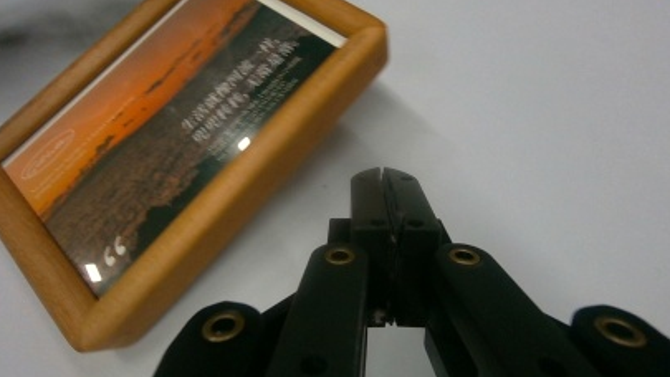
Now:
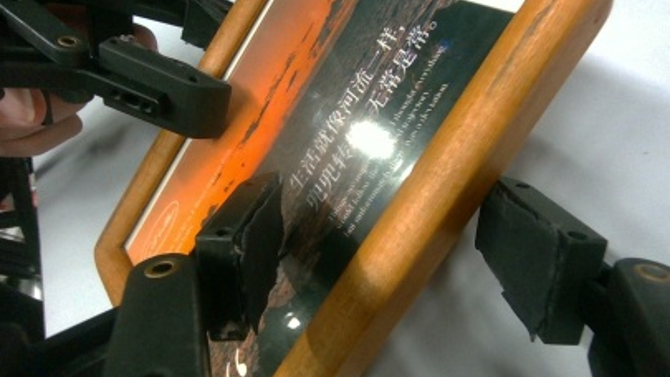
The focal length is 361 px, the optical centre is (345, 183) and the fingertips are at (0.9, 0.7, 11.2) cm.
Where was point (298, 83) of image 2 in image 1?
[200, 60]
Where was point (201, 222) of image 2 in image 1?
[96, 147]
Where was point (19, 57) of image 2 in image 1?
out of view
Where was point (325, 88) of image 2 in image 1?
[219, 67]
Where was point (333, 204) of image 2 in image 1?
[212, 140]
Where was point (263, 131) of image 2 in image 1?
[166, 87]
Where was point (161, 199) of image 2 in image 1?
[55, 126]
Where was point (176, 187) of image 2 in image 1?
[73, 119]
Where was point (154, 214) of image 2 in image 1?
[45, 138]
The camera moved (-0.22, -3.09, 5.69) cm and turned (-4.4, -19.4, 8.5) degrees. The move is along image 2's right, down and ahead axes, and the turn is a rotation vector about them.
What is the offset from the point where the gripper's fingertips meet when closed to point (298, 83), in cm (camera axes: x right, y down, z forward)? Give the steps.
Match in image 1: (200, 60)
Lens distortion: small
Without the rotation = (200, 60) rotated by (4.4, 19.4, -8.5) degrees = (310, 52)
Disparity in y = 52 − 83 = -31 px
Pixels from centre = 52 − 183 = -131 px
Depth = (focal length × move down − pixels from centre × move ahead) ÷ disparity = (361 × (-3.09) − (-131) × 5.69) ÷ (-31) = (-1115.49 − (-745.39)) ÷ (-31) = -370.1 ÷ (-31) = 11.9 cm
Right of the camera = (x − centre x) × depth ÷ focal length = (298 − 345) × 11.9 ÷ 361 = -1.5 cm
Down from the camera = (y − centre y) × depth ÷ focal length = (83 − 183) × 11.9 ÷ 361 = -3.3 cm
From the fingertips = (right, down, depth) − fingertips = (-1.5, -3.3, 11.9) − (0.9, 0.7, 11.2) = (-2.4, -4.0, 0.7) cm
Between the fingers? no
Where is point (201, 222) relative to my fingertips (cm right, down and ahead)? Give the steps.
Match in image 1: (96, 147)
Lens distortion: small
Without the rotation = (96, 147) rotated by (4.4, 19.4, -8.5) degrees = (242, 150)
Disparity in y = 150 − 222 = -72 px
Pixels from centre = 150 − 183 = -33 px
Depth = (focal length × move down − pixels from centre × move ahead) ÷ disparity = (361 × (-3.09) − (-33) × 5.69) ÷ (-72) = (-1115.49 − (-187.77)) ÷ (-72) = -927.72 ÷ (-72) = 12.9 cm
Right of the camera = (x − centre x) × depth ÷ focal length = (201 − 345) × 12.9 ÷ 361 = -5.1 cm
Down from the camera = (y − centre y) × depth ÷ focal length = (222 − 183) × 12.9 ÷ 361 = 1.4 cm
From the fingertips = (right, down, depth) − fingertips = (-5.1, 1.4, 12.9) − (0.9, 0.7, 11.2) = (-6.0, 0.7, 1.7) cm
Between the fingers? no
